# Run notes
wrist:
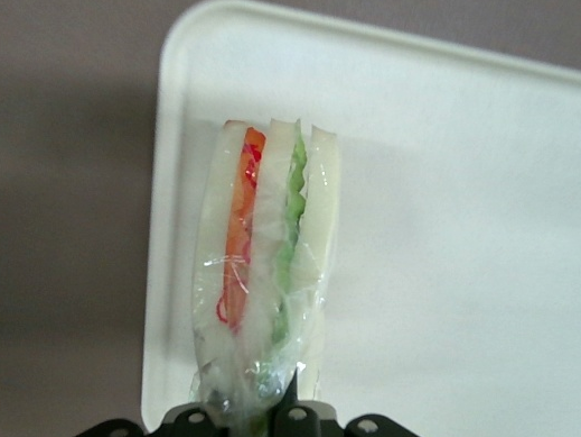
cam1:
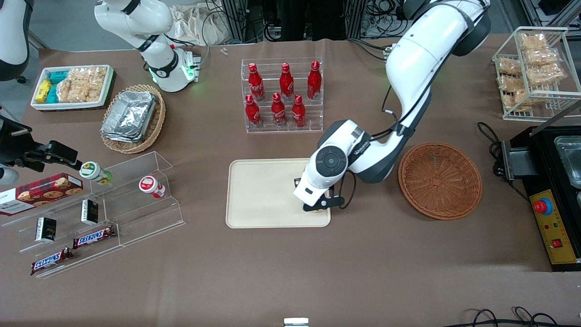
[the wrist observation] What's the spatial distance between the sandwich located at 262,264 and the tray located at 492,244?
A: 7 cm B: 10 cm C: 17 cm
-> C: 17 cm
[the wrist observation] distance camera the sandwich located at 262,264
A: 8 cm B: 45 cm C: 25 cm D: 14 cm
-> D: 14 cm
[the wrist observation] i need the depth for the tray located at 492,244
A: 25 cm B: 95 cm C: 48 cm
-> A: 25 cm
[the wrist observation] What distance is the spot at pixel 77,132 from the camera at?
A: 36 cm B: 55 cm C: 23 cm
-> C: 23 cm
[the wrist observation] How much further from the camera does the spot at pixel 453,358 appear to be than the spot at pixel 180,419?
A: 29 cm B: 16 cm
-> B: 16 cm
